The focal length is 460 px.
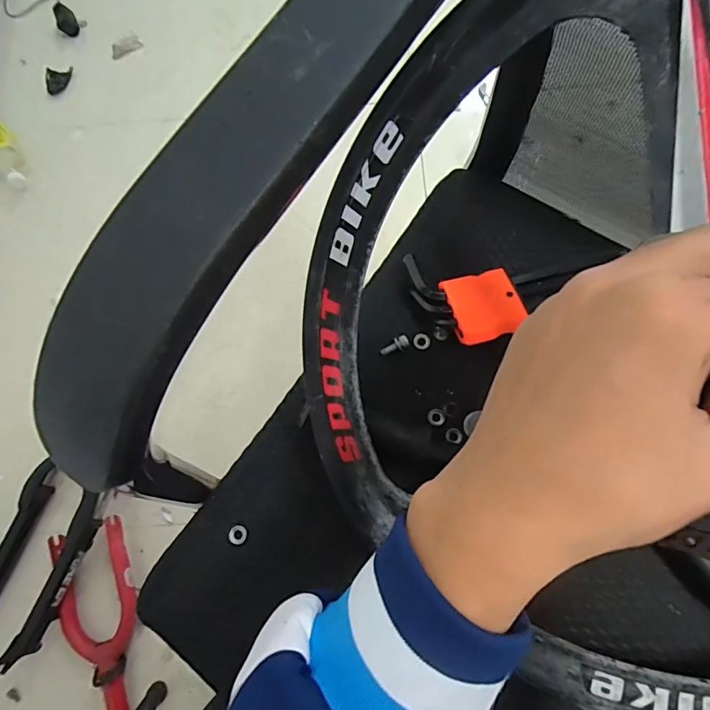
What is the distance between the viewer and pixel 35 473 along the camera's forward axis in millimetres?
745

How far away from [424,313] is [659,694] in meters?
0.275

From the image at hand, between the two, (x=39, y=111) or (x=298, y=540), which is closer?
(x=298, y=540)

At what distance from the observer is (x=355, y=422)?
284 mm

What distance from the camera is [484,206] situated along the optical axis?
0.391 metres

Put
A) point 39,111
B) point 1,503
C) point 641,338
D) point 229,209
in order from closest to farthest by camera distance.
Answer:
1. point 641,338
2. point 229,209
3. point 1,503
4. point 39,111

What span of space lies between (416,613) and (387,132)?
0.211m

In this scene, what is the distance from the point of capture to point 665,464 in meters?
0.133

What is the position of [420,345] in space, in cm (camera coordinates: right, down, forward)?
(4.9, -0.7, 34.6)

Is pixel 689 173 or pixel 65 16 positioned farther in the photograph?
pixel 65 16

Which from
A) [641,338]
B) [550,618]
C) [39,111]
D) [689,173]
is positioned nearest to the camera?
[641,338]

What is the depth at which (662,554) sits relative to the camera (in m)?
0.312

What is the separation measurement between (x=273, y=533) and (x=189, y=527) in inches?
2.54

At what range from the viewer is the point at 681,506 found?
0.136m

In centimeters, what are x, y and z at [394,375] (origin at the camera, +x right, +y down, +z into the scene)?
(2.9, 1.5, 34.2)

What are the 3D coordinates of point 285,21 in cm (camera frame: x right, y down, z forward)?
(-2.6, -12.3, 17.0)

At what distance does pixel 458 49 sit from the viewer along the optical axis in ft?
0.695

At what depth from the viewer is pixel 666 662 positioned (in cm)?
28.9

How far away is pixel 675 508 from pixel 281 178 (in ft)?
0.529

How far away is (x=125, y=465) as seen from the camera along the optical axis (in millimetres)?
177

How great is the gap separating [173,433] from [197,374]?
0.129m

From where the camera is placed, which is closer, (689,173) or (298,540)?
(689,173)

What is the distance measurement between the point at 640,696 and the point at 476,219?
0.340 m
